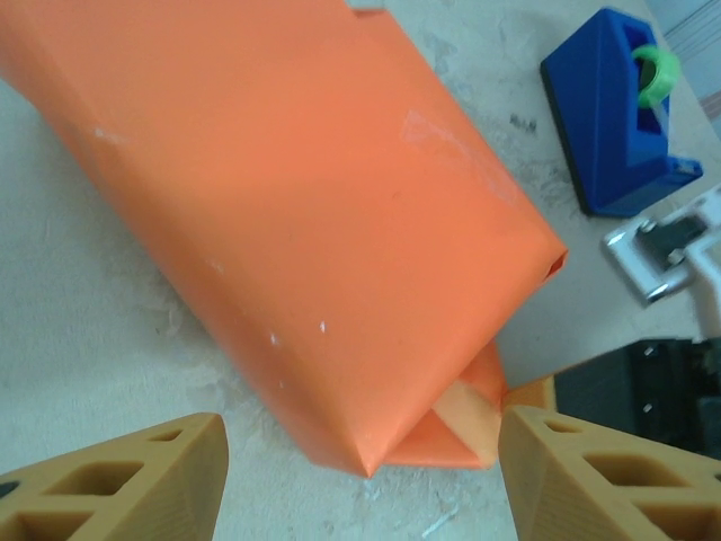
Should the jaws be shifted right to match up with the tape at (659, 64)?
yes
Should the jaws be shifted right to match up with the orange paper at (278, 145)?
no
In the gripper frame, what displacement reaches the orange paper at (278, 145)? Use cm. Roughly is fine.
left 3 centimetres, up 4 centimetres, forward 10 centimetres
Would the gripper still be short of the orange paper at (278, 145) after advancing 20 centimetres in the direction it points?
no
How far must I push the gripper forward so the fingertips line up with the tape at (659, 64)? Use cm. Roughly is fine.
29 centimetres
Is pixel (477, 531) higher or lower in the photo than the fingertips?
lower
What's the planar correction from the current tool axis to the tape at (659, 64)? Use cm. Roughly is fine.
right 22 centimetres, up 7 centimetres
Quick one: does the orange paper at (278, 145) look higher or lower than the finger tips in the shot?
higher
